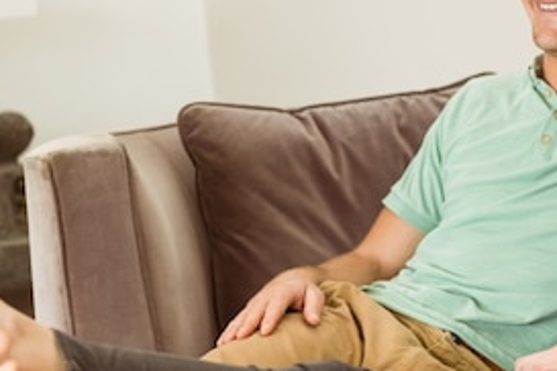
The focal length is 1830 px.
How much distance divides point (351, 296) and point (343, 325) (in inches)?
2.3

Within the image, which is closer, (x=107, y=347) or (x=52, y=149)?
(x=107, y=347)

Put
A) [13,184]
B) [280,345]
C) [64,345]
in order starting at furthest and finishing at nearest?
[13,184], [280,345], [64,345]

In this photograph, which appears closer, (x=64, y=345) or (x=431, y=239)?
(x=64, y=345)

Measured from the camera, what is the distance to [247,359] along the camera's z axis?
216cm

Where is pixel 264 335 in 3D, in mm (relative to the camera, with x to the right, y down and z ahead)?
(-17, 181, 2229)

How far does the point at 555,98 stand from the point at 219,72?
2.03 metres

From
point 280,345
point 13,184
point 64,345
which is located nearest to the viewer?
point 64,345

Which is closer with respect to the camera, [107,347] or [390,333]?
[107,347]

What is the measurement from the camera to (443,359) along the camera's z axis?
7.31ft

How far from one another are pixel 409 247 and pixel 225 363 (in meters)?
0.55

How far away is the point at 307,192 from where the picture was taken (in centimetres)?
254

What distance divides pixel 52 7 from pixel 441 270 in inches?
83.6

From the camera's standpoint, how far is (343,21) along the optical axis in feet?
12.7

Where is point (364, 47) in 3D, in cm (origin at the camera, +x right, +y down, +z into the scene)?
(18, -29, 383)

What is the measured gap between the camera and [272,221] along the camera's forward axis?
8.17 feet

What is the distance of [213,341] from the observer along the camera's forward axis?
2496mm

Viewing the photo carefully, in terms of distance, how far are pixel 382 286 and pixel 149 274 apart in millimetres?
302

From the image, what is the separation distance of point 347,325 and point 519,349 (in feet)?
0.70

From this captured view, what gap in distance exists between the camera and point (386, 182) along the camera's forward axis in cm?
260

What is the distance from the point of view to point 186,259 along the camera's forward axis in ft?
8.06

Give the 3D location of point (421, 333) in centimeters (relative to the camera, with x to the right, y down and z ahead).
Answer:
(18, 18, 226)

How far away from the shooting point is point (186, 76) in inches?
173
